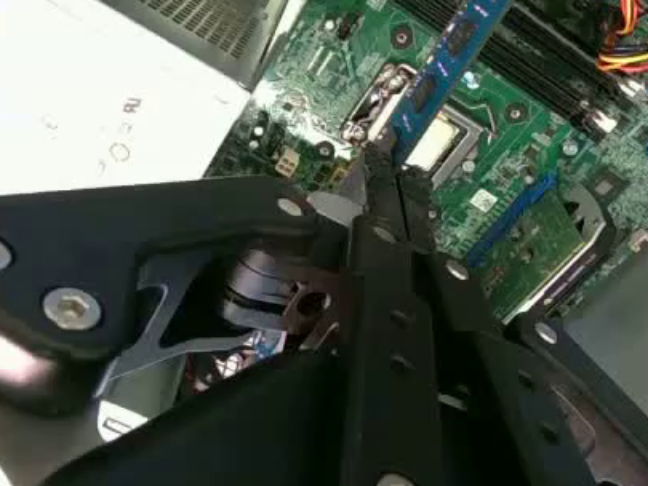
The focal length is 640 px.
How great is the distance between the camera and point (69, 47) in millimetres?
187

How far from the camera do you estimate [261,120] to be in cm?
34.8

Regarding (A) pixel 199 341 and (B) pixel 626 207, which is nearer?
(A) pixel 199 341

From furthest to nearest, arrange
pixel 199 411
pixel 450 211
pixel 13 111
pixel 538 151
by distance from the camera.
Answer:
pixel 450 211
pixel 538 151
pixel 13 111
pixel 199 411

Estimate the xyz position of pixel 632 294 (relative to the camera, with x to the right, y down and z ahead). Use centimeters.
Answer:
(18.3, 3.1, 37.2)

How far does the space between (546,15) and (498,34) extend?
0.079ft

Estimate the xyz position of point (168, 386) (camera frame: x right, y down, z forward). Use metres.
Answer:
(-0.067, 0.062, 0.276)

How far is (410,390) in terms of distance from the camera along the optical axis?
80 millimetres

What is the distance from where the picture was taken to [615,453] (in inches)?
3.89

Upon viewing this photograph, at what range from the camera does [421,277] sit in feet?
0.41

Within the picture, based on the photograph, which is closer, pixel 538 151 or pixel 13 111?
pixel 13 111

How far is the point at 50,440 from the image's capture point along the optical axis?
0.231 ft

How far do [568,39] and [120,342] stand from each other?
29.7 cm

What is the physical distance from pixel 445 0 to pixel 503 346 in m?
0.25

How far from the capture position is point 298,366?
86 mm

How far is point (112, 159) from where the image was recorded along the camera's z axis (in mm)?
207

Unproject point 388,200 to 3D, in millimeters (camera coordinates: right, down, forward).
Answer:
(15, -10, 150)

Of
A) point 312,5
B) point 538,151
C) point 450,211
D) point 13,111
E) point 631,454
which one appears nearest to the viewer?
point 631,454

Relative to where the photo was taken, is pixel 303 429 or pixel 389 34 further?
pixel 389 34

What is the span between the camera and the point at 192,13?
217 millimetres

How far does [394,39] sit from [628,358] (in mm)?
219

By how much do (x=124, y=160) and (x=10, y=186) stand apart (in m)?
0.04

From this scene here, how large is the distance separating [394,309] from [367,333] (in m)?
0.01
